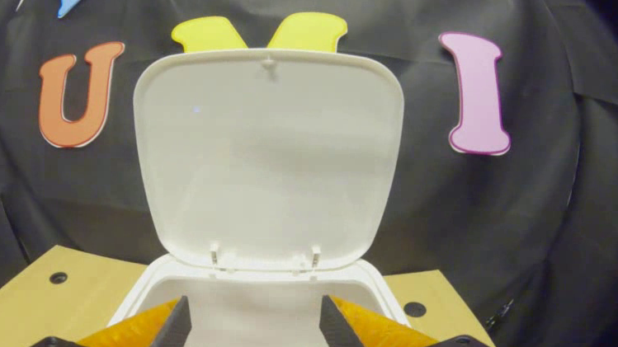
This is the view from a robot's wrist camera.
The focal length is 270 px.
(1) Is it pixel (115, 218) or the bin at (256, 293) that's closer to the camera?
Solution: the bin at (256, 293)
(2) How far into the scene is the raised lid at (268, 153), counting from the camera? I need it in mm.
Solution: about 186 millimeters
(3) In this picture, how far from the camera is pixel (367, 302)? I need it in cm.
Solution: about 19.5 centimeters
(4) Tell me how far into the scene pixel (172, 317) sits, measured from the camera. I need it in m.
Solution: about 0.103 meters
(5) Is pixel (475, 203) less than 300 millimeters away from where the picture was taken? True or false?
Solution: false
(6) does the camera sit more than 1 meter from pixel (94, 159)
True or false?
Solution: false
